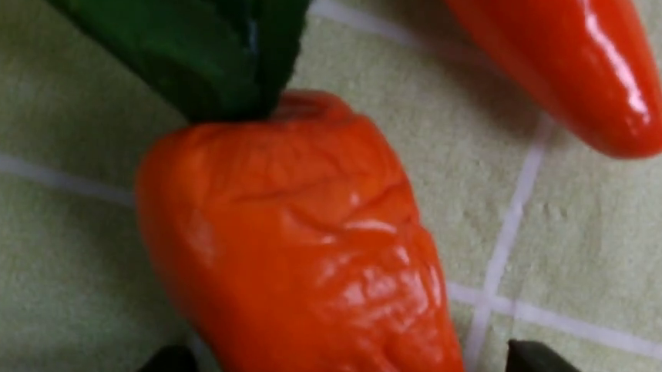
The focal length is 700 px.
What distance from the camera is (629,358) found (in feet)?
0.438

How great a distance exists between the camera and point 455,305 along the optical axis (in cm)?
12.8

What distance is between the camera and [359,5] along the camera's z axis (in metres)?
0.123

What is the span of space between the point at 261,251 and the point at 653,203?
84 mm

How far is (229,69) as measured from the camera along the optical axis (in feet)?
0.286

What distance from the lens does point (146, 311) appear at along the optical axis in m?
0.120

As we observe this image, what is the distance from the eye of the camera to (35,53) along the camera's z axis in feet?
0.380

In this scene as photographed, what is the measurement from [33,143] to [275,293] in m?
0.056

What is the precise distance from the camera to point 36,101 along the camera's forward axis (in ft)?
0.381

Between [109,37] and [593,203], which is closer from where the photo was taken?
[109,37]

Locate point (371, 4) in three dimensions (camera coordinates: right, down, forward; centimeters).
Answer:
(0.7, -3.2, 12.3)

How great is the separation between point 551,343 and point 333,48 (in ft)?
0.223

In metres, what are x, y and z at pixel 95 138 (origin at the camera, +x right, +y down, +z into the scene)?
(-0.039, -0.008, 0.118)

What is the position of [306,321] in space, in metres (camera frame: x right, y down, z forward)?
(-0.003, 0.017, 0.086)

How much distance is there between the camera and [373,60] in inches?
4.86

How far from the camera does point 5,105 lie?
11.5 centimetres

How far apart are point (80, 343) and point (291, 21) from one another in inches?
2.68

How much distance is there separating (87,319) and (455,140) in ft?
0.235

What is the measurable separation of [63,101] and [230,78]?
0.140 ft

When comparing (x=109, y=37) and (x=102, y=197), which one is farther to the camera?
(x=102, y=197)

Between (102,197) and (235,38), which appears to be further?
(102,197)
